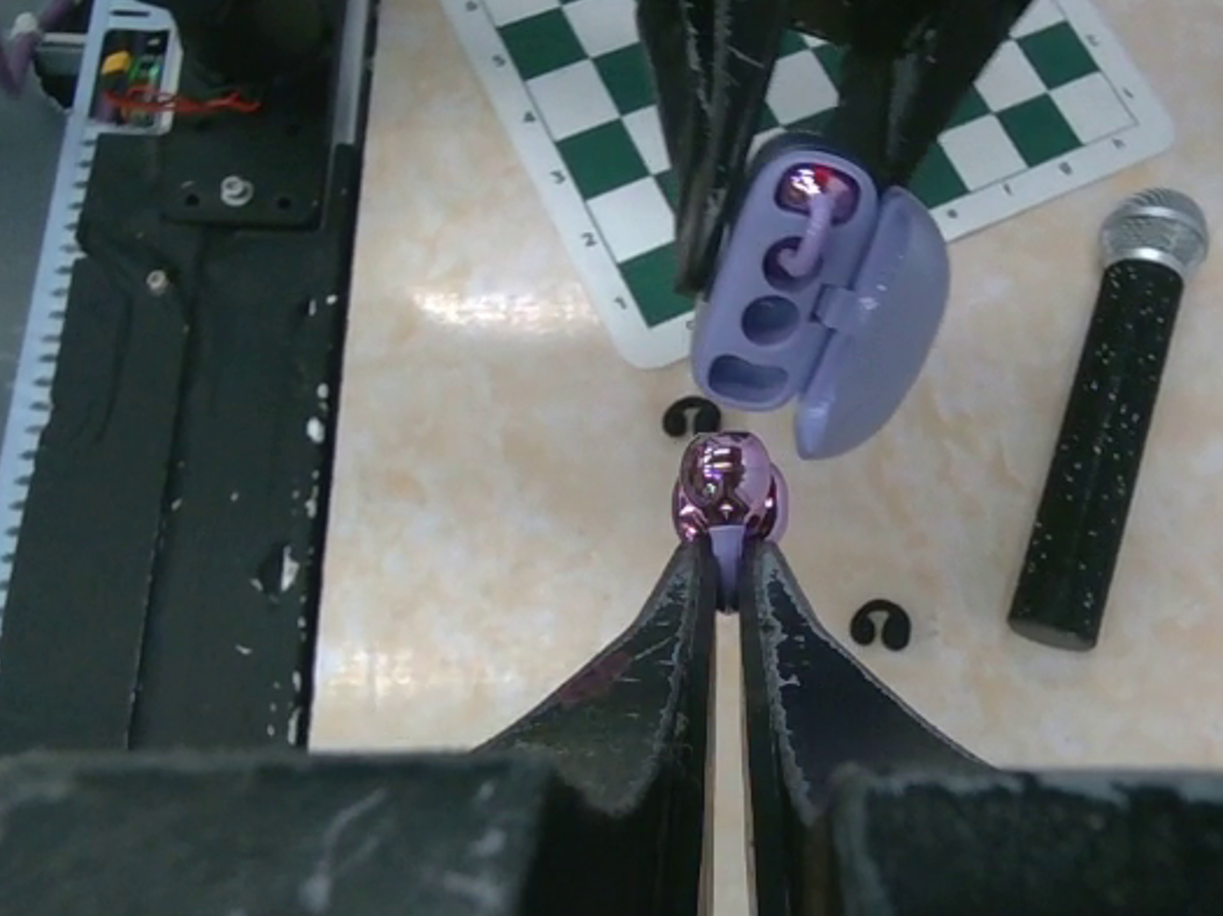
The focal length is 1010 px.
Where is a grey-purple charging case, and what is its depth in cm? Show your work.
Pixel: (824, 335)
Edges: (719, 263), (932, 346)
Span in the image = sqrt((932 - 719)**2 + (346 - 263)**2) = 229 px
Real span ~ 4.8 cm
Depth = focal length * real span / span in the image = 1010 * 4.8 / 229 = 21.2 cm
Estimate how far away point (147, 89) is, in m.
0.474
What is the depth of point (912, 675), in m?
0.444
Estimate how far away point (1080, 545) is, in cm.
43.8
